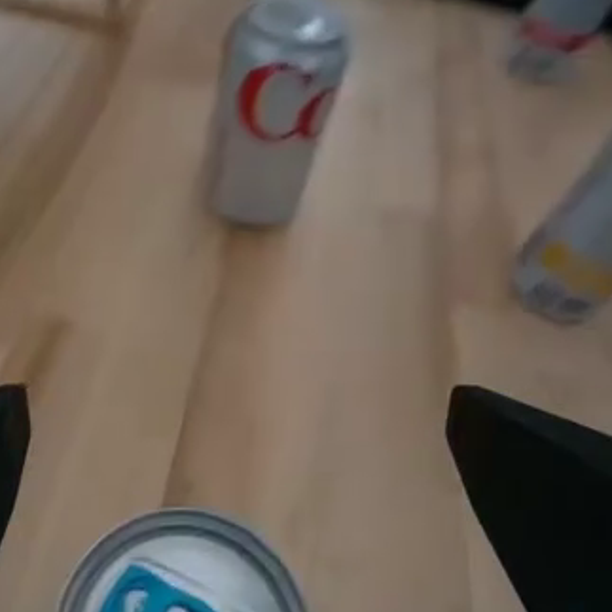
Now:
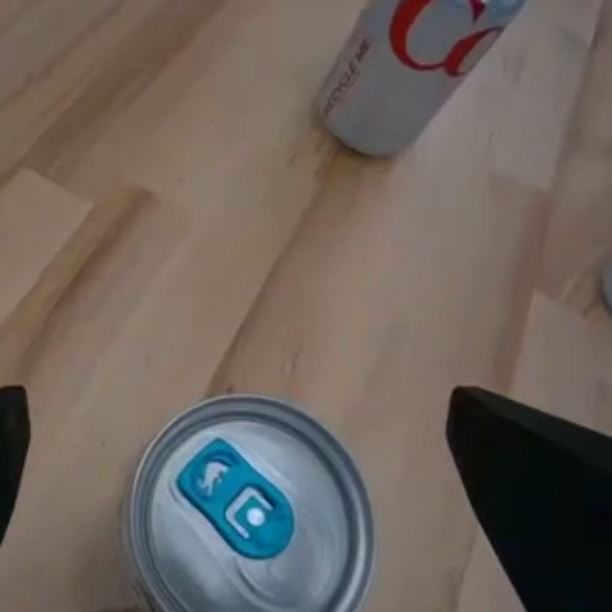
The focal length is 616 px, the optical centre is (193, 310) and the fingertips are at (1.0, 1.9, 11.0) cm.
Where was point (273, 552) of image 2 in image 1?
out of view
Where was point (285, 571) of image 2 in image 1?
out of view
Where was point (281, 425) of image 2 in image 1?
[202, 532]
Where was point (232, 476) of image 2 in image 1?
[153, 601]
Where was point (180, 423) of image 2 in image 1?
[92, 559]
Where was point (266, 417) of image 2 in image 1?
[185, 527]
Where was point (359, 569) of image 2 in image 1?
out of view
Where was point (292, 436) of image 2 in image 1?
[215, 542]
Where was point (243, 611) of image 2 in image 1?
out of view
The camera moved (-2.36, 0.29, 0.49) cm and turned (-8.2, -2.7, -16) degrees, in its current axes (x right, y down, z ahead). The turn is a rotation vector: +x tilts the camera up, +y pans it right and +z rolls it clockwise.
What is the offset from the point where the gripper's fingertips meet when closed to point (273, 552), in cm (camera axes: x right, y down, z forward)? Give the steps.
Same point in image 1: out of view, so can't triangulate
Depth ~ 12.2 cm
Right of the camera = (x - centre x) * depth / focal length = (273 - 193) * 12.2 / 616 = 1.6 cm
Down from the camera = (y - centre y) * depth / focal length = (552 - 310) * 12.2 / 616 = 4.8 cm
From the fingertips = (right, down, depth) - fingertips = (1.6, 4.8, 12.2) - (1.0, 1.9, 11.0) = (0.6, 2.9, 1.2) cm
Between the fingers? no
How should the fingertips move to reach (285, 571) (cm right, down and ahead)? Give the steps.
Same point in image 1: out of view, so can't triangulate
Depth ~ 12.1 cm
Right of the camera = (x - centre x) * depth / focal length = (285 - 193) * 12.1 / 616 = 1.8 cm
Down from the camera = (y - centre y) * depth / focal length = (571 - 310) * 12.1 / 616 = 5.1 cm
From the fingertips = (right, down, depth) - fingertips = (1.8, 5.1, 12.1) - (1.0, 1.9, 11.0) = (0.8, 3.2, 1.1) cm
Between the fingers? no
